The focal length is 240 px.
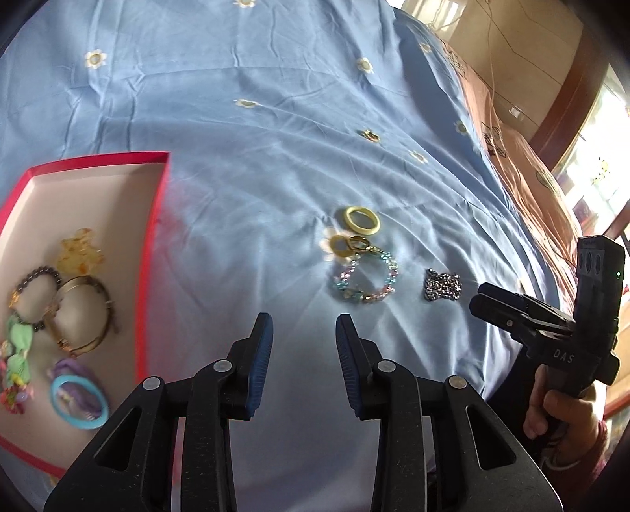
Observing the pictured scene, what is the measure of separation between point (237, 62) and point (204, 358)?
501mm

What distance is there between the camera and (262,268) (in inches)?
7.36

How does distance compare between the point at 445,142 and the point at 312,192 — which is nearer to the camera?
the point at 312,192

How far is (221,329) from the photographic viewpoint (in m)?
0.151

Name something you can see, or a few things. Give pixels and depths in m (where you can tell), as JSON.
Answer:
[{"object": "silver chain", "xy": [442, 284]}, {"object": "blue hair tie", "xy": [78, 401]}, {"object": "red box", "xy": [152, 220], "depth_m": 0.156}, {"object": "yellow ring", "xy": [362, 220]}, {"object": "pink sheet", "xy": [523, 170]}, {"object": "pastel bead bracelet", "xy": [363, 277]}]

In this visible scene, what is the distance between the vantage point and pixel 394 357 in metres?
0.159

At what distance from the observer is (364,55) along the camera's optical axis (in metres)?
0.424

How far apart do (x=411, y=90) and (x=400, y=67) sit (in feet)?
0.268

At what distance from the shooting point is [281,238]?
212 millimetres

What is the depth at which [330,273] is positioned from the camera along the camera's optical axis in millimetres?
201

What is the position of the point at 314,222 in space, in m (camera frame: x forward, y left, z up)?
(0.235, -0.010, 0.035)

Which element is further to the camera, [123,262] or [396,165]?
[396,165]

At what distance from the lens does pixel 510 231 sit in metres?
0.436

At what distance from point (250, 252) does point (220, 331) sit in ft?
0.232

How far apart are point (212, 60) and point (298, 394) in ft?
1.744

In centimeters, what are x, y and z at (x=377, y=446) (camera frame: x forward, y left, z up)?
(11.9, -4.9, -12.4)

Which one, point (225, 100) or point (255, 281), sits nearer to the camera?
point (255, 281)

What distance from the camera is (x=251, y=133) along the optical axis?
0.275 meters
